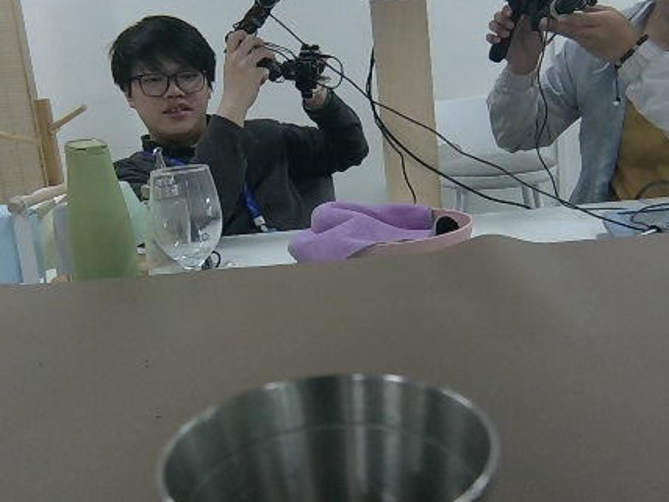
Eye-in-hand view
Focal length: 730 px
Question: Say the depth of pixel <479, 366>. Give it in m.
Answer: Around 0.411 meters.

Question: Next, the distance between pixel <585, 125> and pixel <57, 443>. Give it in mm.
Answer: roughly 1327 millimeters

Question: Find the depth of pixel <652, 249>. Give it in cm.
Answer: Maybe 61.0 centimeters.

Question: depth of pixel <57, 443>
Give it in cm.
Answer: Maybe 37.3 centimeters.

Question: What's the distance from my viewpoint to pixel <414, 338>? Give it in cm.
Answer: Somewhere near 46.5 centimeters.

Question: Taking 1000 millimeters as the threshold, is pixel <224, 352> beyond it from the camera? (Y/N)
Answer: N

